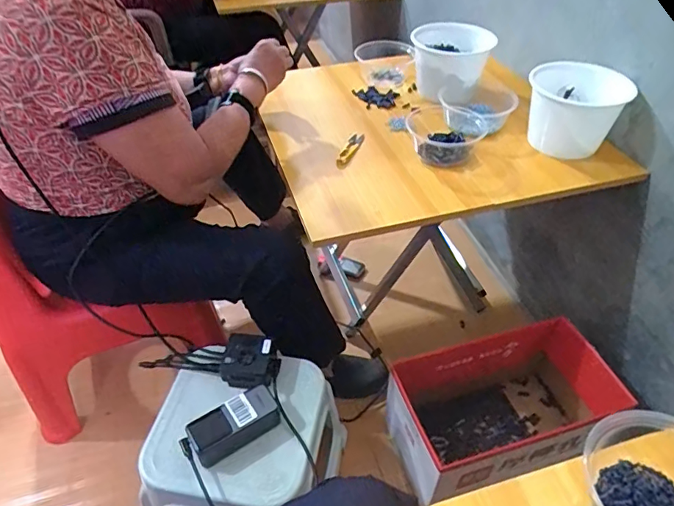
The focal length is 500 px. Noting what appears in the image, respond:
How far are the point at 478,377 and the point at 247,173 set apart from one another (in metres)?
0.745

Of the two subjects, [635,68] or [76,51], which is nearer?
[76,51]

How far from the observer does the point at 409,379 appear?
0.958 m

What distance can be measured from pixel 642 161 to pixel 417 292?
689mm

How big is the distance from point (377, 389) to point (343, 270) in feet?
1.335

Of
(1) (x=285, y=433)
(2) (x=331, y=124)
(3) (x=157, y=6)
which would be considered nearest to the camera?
(1) (x=285, y=433)

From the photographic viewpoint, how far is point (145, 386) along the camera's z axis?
1.102m

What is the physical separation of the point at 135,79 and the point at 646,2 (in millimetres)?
812

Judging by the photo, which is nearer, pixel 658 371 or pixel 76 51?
pixel 76 51

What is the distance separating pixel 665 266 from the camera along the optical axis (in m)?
0.866

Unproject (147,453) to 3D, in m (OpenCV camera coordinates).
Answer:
(-0.289, 0.306, 0.757)

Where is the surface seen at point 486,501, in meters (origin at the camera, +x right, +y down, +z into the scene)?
(0.137, 0.228, 0.454)

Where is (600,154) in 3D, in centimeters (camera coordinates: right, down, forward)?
(47.4, -17.6, 89.1)

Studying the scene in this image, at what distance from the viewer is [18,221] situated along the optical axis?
855mm

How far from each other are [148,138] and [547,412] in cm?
95.7

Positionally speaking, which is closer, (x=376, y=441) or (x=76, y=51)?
(x=76, y=51)

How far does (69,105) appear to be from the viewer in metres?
0.693

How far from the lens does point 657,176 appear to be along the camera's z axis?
83.9 centimetres

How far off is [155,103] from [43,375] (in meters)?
0.642

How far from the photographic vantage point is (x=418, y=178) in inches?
34.63

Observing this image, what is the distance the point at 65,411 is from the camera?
1.059 metres

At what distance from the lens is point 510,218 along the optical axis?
129.6 cm

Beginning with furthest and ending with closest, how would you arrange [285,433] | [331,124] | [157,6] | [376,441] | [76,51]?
1. [157,6]
2. [331,124]
3. [376,441]
4. [285,433]
5. [76,51]
